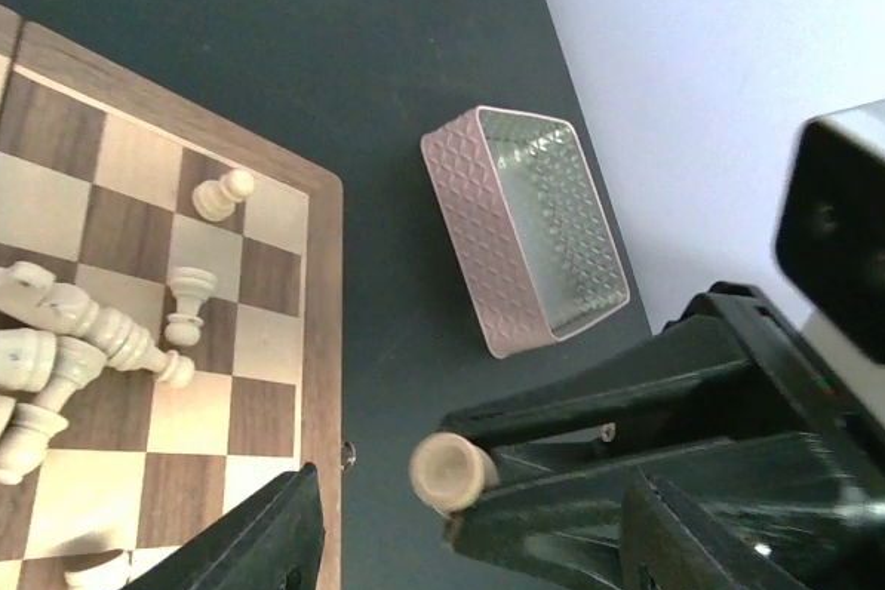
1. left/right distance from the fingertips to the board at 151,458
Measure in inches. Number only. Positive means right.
-4.3
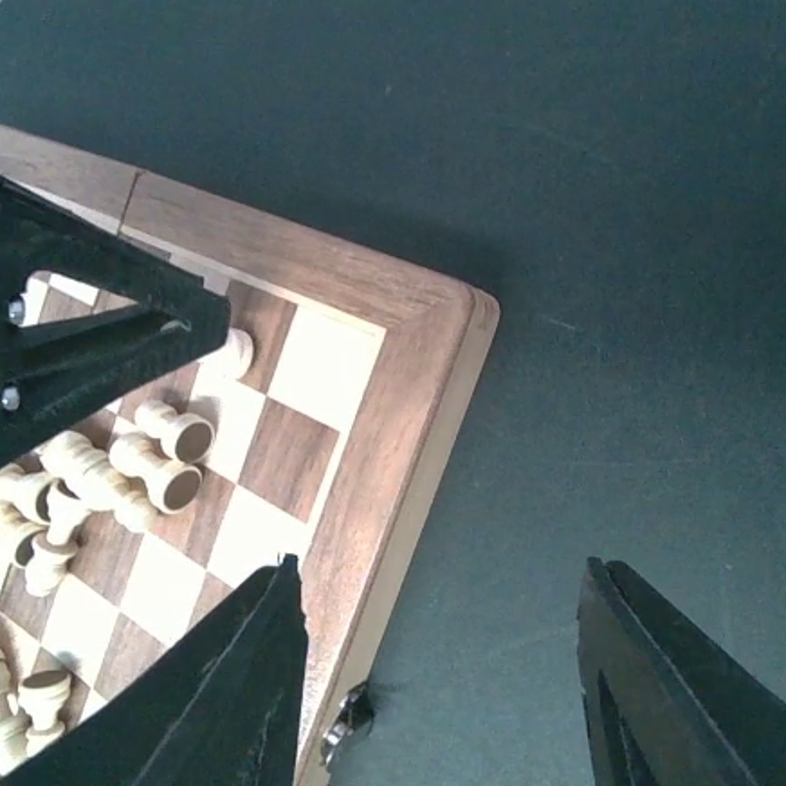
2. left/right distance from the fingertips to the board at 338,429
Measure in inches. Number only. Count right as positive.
-1.2
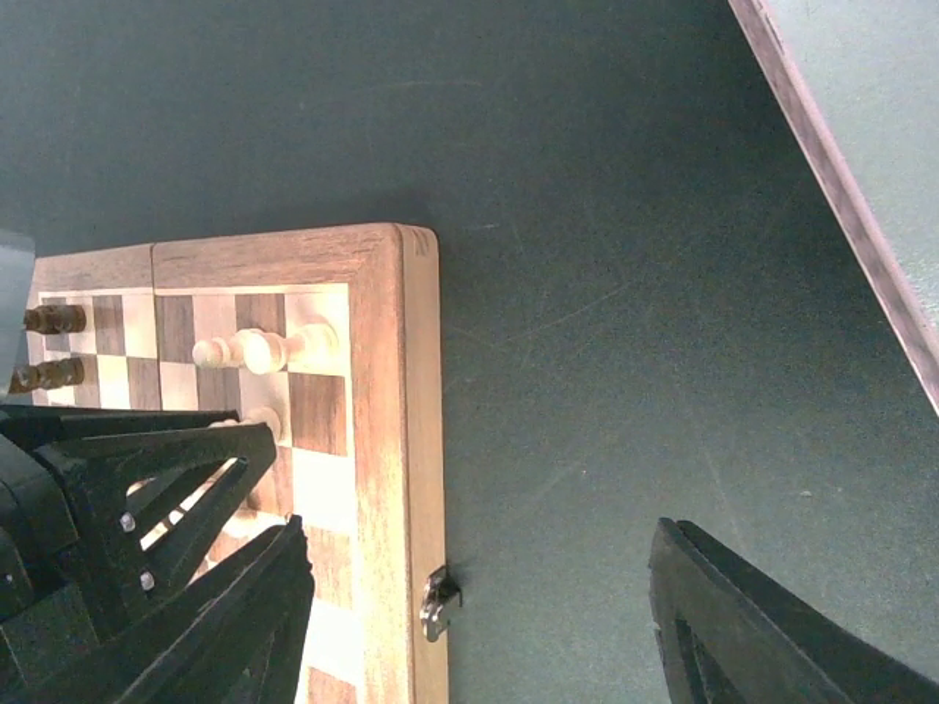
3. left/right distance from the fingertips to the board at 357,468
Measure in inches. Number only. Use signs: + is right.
-1.7
